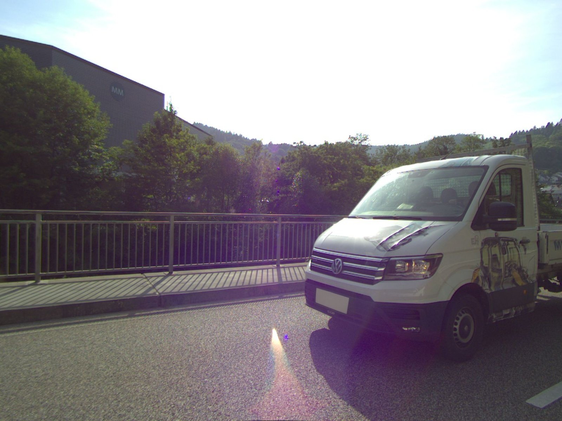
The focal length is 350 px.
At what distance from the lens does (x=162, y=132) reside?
3129 centimetres

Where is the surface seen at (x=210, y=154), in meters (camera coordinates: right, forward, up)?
(-6.59, 32.28, 5.06)

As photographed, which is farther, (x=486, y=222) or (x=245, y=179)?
(x=245, y=179)

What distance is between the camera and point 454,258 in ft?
13.4

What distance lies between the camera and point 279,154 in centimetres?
4833

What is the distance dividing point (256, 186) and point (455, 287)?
29.8 meters

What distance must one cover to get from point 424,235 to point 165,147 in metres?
33.6

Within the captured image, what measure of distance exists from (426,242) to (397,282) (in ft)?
2.24

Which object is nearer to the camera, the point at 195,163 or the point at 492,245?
the point at 492,245

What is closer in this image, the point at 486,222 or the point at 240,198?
the point at 486,222

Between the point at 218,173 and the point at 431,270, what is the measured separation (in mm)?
27178

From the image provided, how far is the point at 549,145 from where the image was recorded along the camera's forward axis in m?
5.09

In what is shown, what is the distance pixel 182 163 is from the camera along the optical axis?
2872cm

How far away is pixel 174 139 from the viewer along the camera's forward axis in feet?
101

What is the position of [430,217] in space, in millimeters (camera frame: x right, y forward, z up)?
(2077, 4837, -91)

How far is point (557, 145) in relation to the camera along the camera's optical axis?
505 centimetres

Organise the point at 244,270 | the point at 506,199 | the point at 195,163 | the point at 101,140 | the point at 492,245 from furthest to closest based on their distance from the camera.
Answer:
1. the point at 195,163
2. the point at 101,140
3. the point at 244,270
4. the point at 506,199
5. the point at 492,245

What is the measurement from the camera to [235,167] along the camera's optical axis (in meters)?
31.2

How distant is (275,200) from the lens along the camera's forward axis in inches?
1585

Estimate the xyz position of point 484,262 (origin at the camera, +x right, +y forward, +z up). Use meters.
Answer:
(2.30, 3.94, -0.57)

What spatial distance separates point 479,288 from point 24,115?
91.8 feet

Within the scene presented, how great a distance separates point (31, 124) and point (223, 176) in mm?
14076

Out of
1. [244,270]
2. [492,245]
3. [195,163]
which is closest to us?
[492,245]
